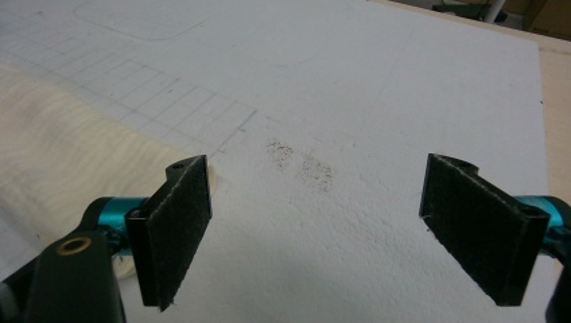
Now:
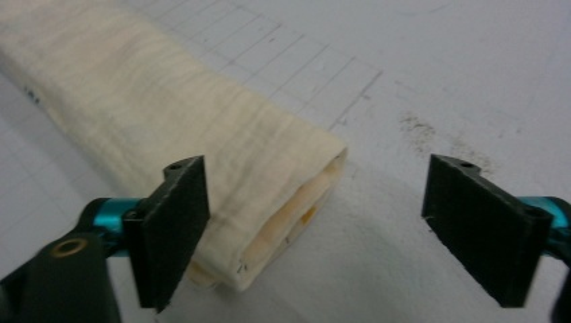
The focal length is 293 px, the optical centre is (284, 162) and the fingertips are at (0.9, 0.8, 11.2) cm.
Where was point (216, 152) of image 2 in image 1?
[104, 181]
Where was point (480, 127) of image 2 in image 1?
[326, 144]
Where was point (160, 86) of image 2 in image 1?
[61, 138]
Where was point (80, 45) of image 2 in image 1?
out of view
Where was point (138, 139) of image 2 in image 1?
[36, 176]
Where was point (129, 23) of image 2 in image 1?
[33, 87]
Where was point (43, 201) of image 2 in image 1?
out of view
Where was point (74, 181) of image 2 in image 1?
out of view
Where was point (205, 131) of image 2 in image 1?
[98, 167]
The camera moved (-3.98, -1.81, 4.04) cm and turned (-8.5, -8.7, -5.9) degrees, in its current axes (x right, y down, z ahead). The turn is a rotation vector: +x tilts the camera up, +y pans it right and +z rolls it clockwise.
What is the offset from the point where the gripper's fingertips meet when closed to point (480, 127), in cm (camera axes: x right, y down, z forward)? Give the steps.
In image 1: (326, 144)
Lens distortion: small
Corrected for the turn = (326, 144) rotated by (8.5, 8.7, 5.9) degrees = (378, 105)
Parallax in x = 378 - 480 = -102 px
Pixels from centre = 378 - 284 = 94 px
Depth = (focal length · move right - pixels from centre · move ahead) / parallax = (293 · (-3.98) - 94 · 4.04) / (-102) = (-1166.14 - 379.76) / (-102) = -1545.9 / (-102) = 15.2 cm
Right of the camera = (x - centre x) · depth / focal length = (480 - 284) · 15.2 / 293 = 10.2 cm
Down from the camera = (y - centre y) · depth / focal length = (127 - 162) · 15.2 / 293 = -1.8 cm
Offset = (right, down, depth) - fingertips = (10.2, -1.8, 15.2) - (0.9, 0.8, 11.2) = (9.3, -2.6, 4.0) cm
Between the fingers? no
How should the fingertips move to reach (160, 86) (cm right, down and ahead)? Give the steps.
In image 1: (61, 138)
Lens distortion: small, but the shift is too small to rely on once the turn is undone
Estimated depth ≈ 13.9 cm
Right of the camera = (x - centre x) · depth / focal length = (160 - 284) · 13.9 / 293 = -5.9 cm
Down from the camera = (y - centre y) · depth / focal length = (86 - 162) · 13.9 / 293 = -3.6 cm
Offset = (right, down, depth) - fingertips = (-5.9, -3.6, 13.9) - (0.9, 0.8, 11.2) = (-6.8, -4.4, 2.7) cm
Between the fingers? no
